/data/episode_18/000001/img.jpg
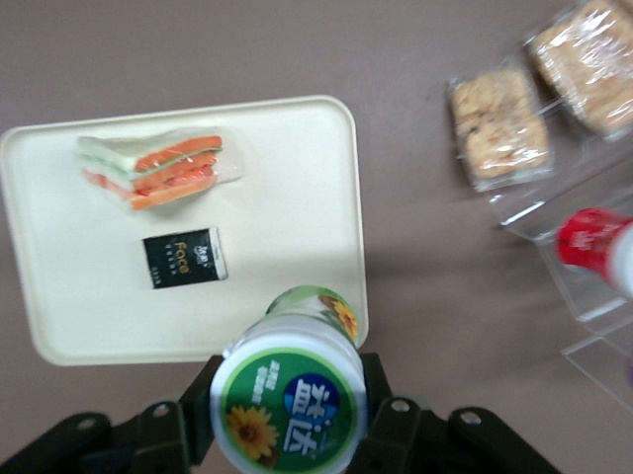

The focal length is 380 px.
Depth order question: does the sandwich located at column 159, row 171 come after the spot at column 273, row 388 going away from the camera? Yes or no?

yes

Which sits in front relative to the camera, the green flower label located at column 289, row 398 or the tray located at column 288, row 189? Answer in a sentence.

I'd say the green flower label.

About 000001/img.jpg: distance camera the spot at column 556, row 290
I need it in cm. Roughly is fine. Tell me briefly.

39 centimeters or so.

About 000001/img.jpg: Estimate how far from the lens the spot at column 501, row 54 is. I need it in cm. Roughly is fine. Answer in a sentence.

I'd estimate 36 centimeters.

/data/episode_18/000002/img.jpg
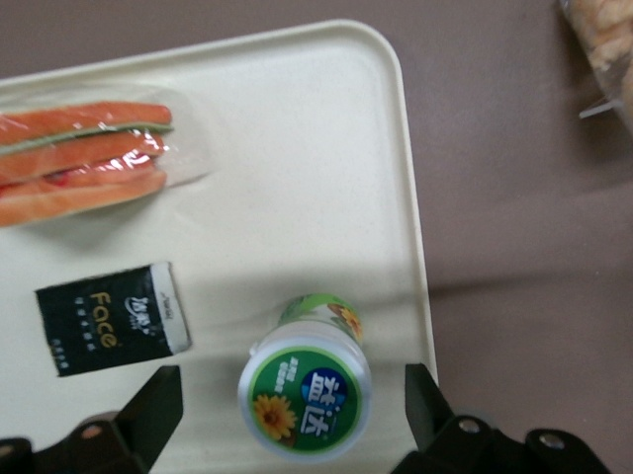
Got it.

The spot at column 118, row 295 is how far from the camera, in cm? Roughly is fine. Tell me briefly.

Close to 21 centimeters.

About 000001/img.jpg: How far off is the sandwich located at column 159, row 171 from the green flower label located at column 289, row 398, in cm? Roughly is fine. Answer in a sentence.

My estimate is 26 centimeters.

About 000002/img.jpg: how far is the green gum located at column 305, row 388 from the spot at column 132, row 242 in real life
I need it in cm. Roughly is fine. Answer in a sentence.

It comes to 15 centimeters.

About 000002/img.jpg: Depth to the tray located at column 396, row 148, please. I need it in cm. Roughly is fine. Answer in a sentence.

It's roughly 22 centimeters from the lens.

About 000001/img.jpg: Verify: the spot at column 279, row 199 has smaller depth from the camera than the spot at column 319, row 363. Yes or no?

no

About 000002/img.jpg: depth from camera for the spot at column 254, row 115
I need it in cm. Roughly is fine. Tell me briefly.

About 23 centimeters.

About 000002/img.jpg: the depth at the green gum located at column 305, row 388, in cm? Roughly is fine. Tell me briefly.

15 centimeters or so.

